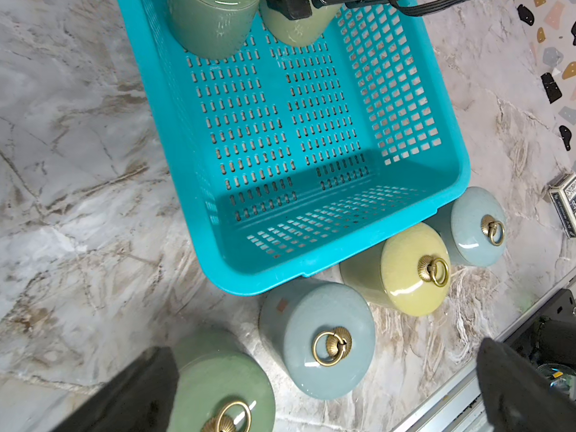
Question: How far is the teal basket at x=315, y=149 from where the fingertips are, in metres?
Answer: 0.275

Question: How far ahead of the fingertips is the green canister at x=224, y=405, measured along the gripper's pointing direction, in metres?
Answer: 0.056

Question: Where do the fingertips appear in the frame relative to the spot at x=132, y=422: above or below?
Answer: above

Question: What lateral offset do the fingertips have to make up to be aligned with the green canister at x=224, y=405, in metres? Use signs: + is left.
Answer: 0.065

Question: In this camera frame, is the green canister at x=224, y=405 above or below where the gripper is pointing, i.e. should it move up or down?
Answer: down

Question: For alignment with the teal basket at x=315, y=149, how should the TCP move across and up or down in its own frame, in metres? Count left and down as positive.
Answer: [0.014, 0.045]

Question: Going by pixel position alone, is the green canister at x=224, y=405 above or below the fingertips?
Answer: below

